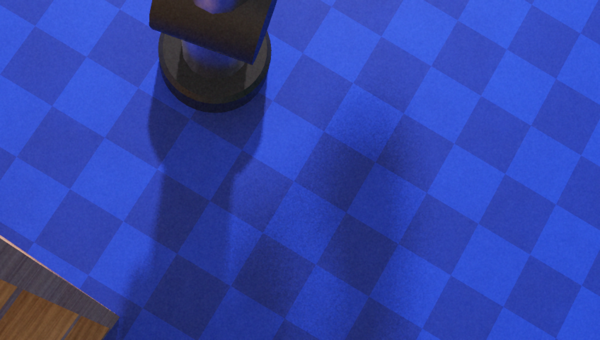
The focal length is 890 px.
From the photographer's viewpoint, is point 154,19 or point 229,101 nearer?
point 154,19

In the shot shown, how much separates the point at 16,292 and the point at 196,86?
39.5 centimetres

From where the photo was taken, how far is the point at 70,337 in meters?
0.695

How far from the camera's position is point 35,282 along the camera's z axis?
36.7 centimetres

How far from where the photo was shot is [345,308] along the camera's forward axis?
735 mm

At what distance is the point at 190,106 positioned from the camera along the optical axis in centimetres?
75.1

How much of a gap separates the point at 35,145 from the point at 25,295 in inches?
9.49

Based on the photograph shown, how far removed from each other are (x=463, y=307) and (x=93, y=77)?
1.203ft

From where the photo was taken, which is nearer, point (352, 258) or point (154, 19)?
point (154, 19)

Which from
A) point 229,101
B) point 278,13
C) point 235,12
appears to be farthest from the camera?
point 278,13

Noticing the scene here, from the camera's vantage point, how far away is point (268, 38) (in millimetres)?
745

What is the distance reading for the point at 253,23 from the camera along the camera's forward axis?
1.992ft

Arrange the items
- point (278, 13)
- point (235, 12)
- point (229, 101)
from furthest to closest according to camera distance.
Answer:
point (278, 13)
point (229, 101)
point (235, 12)

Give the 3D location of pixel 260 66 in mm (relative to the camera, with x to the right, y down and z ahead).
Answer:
(-33, -85, 736)

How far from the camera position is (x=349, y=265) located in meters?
0.744

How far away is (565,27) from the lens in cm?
81.3

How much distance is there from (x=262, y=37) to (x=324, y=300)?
0.227 metres

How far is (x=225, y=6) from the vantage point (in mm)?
600

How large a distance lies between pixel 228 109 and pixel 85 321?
208 mm

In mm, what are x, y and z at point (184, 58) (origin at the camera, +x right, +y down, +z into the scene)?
(-95, -91, 728)

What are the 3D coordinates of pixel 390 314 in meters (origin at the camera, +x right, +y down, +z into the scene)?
(0.075, 0.120, 0.738)

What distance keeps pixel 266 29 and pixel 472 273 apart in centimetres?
27.3
